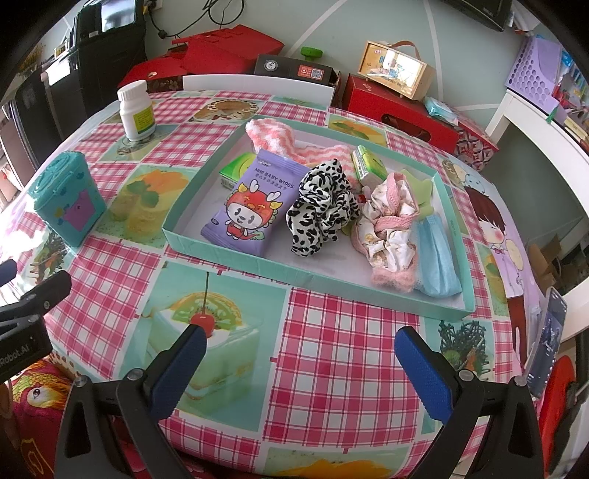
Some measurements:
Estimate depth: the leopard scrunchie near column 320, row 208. ~165 mm
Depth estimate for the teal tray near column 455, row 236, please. ~221 mm
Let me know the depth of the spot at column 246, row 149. ~266 mm
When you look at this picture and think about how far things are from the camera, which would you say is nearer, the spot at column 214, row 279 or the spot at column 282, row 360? The spot at column 282, row 360
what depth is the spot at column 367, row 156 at ~236 mm
